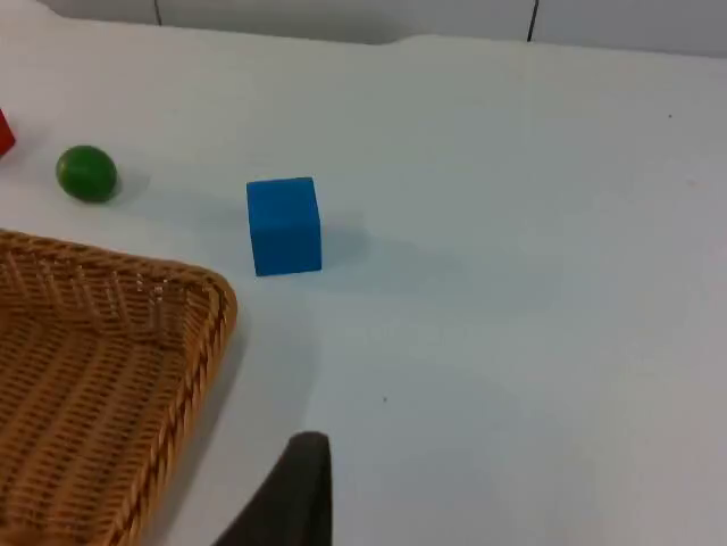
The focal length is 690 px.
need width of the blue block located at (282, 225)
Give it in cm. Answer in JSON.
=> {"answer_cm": 4.9}
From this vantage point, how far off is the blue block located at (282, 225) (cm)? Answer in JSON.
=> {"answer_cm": 47.9}
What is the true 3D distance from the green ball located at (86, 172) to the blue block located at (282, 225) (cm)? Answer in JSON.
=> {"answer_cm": 16.7}
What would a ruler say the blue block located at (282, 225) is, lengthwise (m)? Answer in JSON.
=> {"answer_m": 0.070}
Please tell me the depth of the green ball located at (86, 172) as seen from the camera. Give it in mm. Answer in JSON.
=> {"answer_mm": 528}
